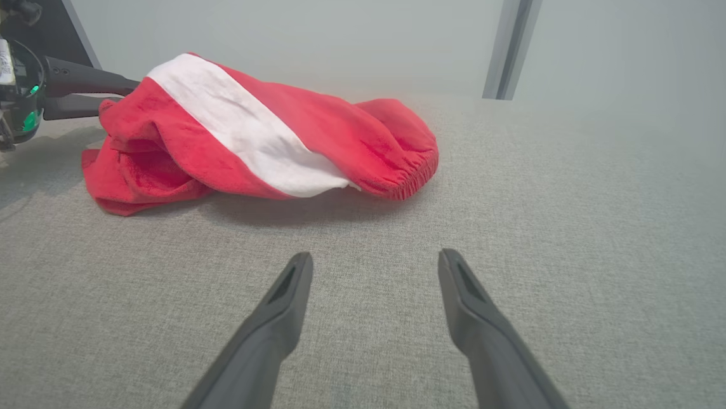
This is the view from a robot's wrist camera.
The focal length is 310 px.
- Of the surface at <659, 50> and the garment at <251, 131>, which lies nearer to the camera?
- The garment at <251, 131>
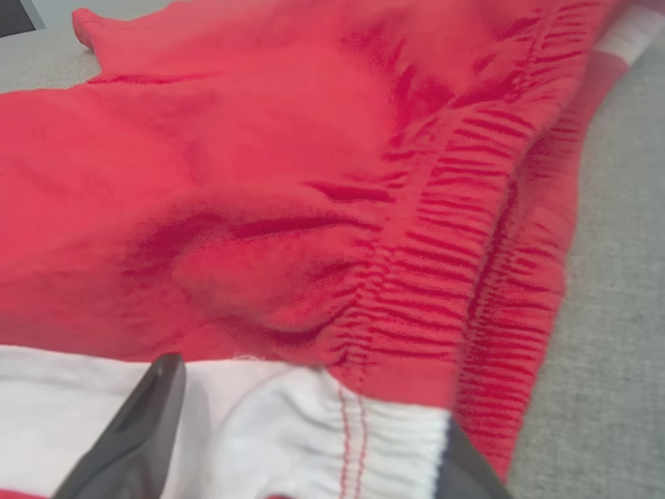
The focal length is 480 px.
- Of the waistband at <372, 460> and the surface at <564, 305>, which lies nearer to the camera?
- The waistband at <372, 460>
